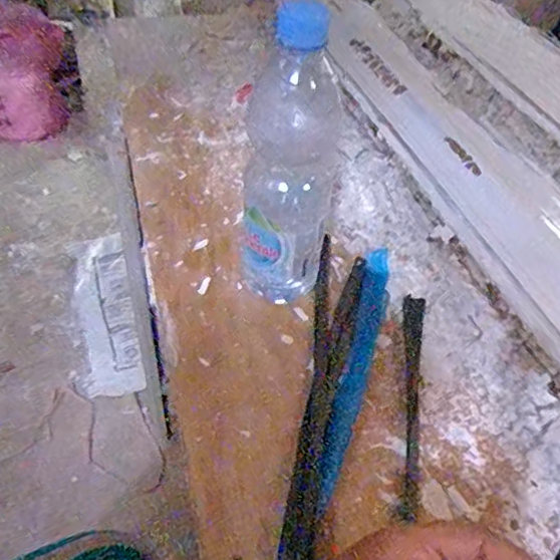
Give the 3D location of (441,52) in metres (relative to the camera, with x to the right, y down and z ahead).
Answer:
(0.237, -0.334, 0.833)

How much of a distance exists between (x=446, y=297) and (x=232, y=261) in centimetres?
19.7

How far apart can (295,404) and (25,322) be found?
1.328 m

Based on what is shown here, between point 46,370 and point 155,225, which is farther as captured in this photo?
point 46,370

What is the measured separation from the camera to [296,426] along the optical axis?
41.5 centimetres

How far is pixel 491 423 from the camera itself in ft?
1.396

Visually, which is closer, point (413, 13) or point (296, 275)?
point (296, 275)

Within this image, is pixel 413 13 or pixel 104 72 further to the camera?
pixel 104 72

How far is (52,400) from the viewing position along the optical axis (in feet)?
4.502

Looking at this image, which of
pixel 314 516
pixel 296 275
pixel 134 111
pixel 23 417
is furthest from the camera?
pixel 23 417

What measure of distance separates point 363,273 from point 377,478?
197 mm

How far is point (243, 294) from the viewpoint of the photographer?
50.1 centimetres

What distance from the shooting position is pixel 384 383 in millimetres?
443

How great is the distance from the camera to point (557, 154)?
25.17 inches

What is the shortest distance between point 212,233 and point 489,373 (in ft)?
0.926

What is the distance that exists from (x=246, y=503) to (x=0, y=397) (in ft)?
3.947

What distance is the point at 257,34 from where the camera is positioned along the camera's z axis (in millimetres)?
898

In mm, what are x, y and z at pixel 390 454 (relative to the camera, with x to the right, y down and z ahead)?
(79, 123, 402)

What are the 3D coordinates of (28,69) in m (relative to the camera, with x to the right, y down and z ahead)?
(-0.891, -0.745, 2.011)

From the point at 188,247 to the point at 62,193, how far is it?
1.595m

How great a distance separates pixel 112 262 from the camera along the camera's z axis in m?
1.677

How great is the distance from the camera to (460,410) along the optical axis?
432mm

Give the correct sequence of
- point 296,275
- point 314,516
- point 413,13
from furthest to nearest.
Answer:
point 413,13 → point 296,275 → point 314,516
